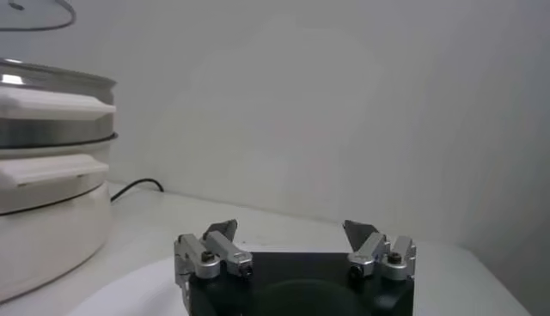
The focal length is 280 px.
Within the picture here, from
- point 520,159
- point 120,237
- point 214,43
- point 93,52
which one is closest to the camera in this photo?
point 120,237

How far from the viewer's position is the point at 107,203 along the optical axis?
368 mm

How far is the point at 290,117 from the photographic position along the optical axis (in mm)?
535

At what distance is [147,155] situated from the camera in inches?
25.02

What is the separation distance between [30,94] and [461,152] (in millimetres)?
564

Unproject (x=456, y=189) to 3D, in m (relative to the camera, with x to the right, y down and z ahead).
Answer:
(0.308, 0.052, 0.481)

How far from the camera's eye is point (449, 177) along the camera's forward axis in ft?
1.58

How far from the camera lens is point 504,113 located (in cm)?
44.5

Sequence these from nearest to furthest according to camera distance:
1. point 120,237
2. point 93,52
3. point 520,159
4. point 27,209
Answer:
point 27,209 → point 120,237 → point 520,159 → point 93,52

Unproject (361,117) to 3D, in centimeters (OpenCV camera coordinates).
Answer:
(14.8, -7.5, 50.1)

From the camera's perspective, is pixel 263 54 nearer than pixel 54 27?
Yes

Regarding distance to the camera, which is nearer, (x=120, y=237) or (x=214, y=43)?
(x=120, y=237)

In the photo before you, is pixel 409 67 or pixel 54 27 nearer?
pixel 409 67

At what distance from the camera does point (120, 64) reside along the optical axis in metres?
0.62

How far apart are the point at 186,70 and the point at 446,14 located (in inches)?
18.91

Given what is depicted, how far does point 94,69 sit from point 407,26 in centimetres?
66.3

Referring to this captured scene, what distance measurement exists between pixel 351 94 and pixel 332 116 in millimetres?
52

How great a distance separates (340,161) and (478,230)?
0.865 feet

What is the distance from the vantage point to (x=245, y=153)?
571 mm

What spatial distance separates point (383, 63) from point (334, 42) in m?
0.09

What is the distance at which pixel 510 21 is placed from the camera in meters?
0.42

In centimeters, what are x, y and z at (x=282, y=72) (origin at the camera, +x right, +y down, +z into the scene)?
(0.8, -16.2, 52.7)

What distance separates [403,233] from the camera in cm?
51.8
